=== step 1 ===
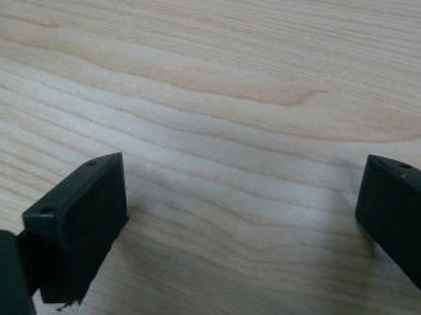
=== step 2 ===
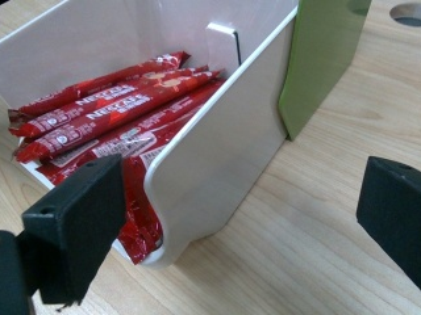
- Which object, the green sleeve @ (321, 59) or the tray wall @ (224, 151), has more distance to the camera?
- The green sleeve
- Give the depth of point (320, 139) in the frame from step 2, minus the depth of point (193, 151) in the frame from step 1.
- 4.6 inches
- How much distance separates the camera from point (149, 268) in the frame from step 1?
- 3.6 inches
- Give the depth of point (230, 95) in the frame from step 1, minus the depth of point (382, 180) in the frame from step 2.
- 1.6 inches
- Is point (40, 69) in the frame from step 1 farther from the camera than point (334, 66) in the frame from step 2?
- No
